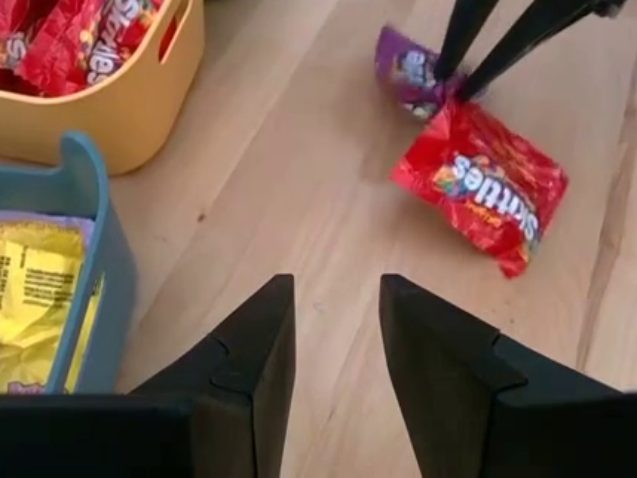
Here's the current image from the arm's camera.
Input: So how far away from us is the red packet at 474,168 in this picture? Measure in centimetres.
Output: It's about 22.9 centimetres away.
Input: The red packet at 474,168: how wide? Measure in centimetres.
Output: It measures about 7.3 centimetres.
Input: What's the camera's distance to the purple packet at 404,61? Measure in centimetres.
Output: Somewhere near 25.3 centimetres.
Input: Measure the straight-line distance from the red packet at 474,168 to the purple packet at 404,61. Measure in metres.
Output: About 0.069 metres, straight-line.
